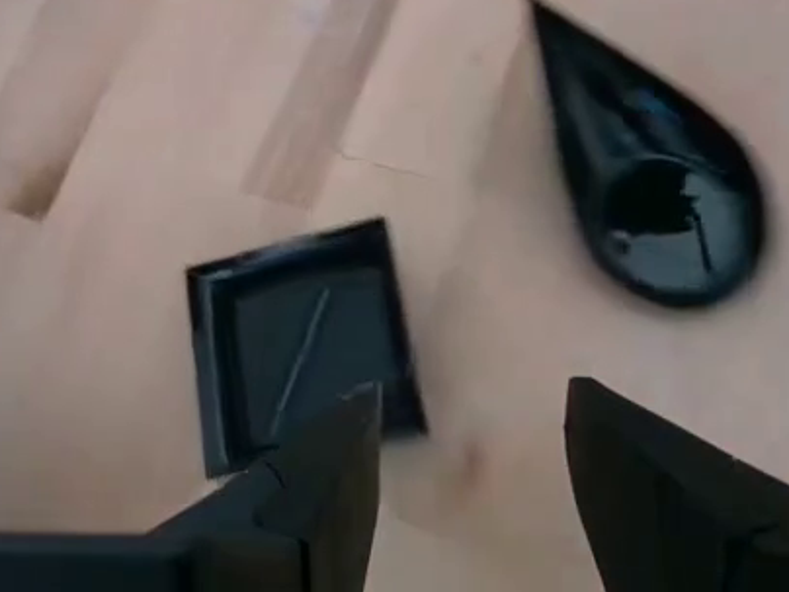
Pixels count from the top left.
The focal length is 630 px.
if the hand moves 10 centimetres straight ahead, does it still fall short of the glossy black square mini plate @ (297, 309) No
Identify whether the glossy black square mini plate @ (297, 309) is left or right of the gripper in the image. The answer is left.
